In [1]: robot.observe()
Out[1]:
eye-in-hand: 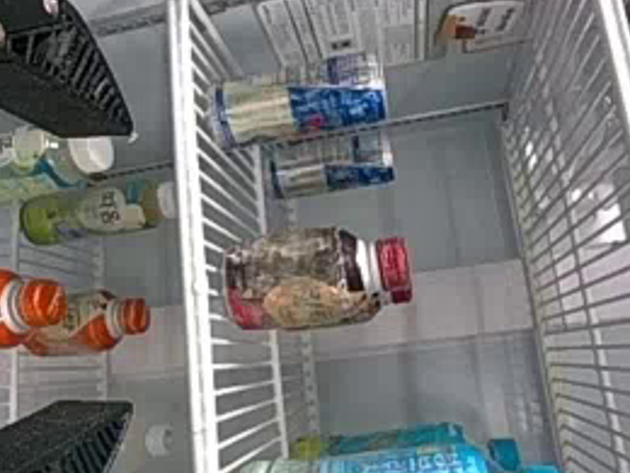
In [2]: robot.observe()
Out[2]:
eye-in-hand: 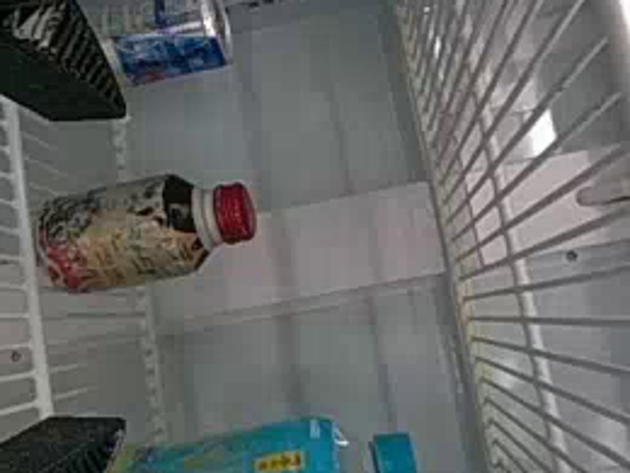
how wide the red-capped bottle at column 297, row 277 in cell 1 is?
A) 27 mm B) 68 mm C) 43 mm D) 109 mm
B

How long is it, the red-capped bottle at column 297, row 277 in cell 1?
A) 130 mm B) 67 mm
A

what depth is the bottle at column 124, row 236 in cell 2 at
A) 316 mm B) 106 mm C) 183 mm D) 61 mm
A

